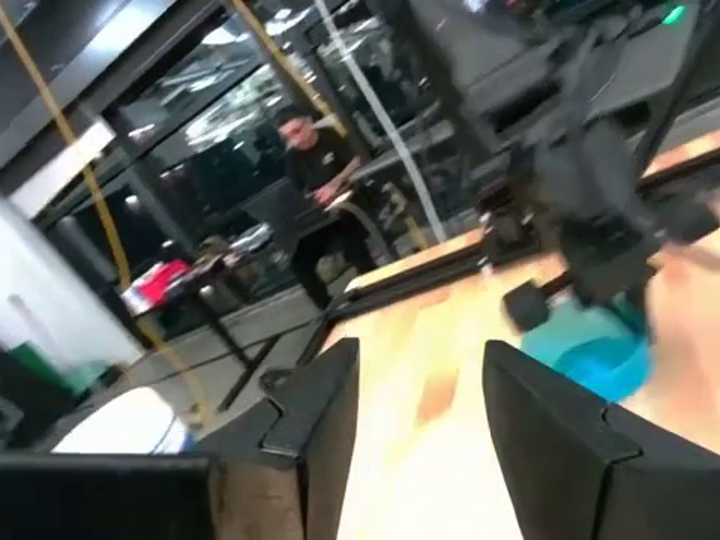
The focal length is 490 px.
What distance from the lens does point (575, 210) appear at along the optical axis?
0.336 metres

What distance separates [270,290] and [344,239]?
132.9cm

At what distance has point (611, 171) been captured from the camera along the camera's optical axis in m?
0.328

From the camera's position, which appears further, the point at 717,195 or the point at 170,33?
the point at 170,33

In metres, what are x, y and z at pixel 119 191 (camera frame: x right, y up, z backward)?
(-1.860, 0.608, -3.800)

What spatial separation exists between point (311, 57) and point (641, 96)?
31.71 inches

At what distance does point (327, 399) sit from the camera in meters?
0.074

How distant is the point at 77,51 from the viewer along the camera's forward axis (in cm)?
344.8

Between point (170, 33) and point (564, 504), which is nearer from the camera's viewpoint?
point (564, 504)

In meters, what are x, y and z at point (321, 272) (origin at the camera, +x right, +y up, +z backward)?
(-0.234, -0.015, -3.012)

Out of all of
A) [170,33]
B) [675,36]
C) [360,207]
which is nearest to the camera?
[675,36]

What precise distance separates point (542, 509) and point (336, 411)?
36 mm

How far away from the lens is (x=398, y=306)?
0.825 metres

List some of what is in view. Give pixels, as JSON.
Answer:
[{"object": "teal bowl", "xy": [591, 360]}]

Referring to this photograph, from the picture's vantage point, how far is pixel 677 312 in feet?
1.512

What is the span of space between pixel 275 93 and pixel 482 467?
3314mm

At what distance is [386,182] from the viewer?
51.67 inches

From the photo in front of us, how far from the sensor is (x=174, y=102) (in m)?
3.496
